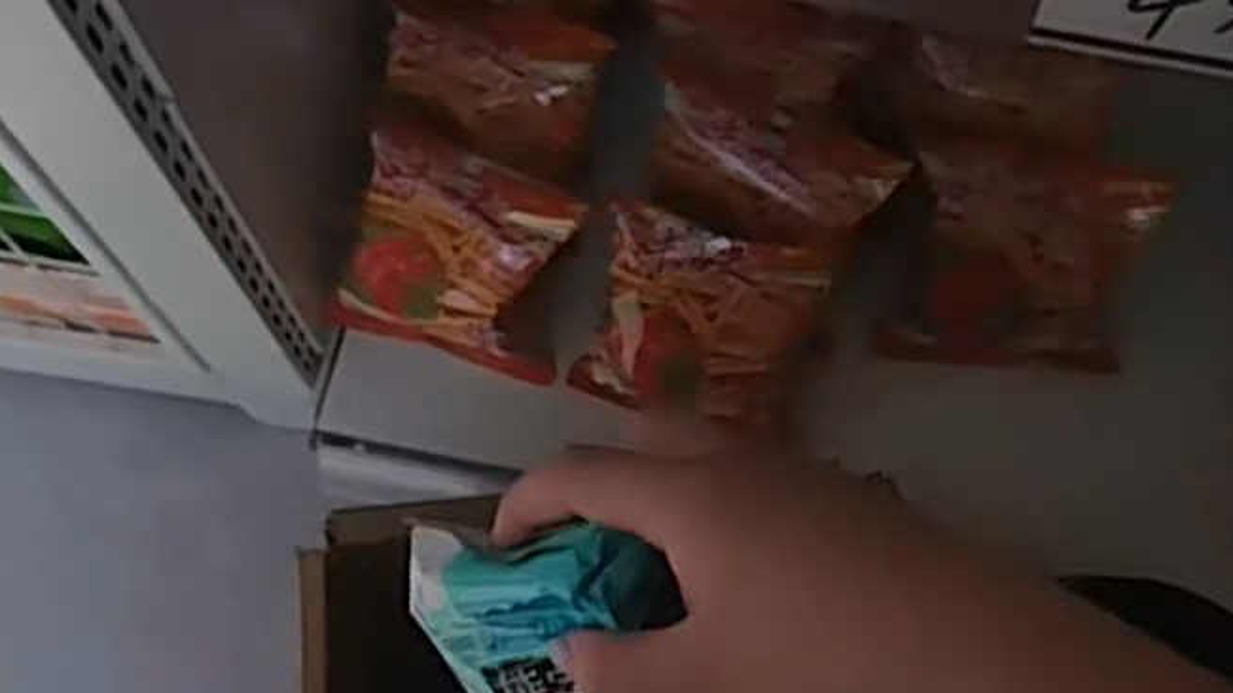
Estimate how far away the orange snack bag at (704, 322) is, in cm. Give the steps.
Endpoints: (606, 271), (820, 326)
Physical size ≈ 12.3 cm
Size in pixels = √((820 − 606)² + (326 − 271)²) = 221 px
Focal length ≈ 1330 px
Depth = focal length × physical size ÷ size in pixels = 1330 × 12.3 ÷ 221 = 74.0 cm
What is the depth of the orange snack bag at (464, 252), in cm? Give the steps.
Endpoints: (370, 152), (586, 218)
Physical size ≈ 13.0 cm
Size in pixels = √((586 − 370)² + (218 − 152)²) = 226 px
Depth = focal length × physical size ÷ size in pixels = 1330 × 13.0 ÷ 226 = 76.5 cm
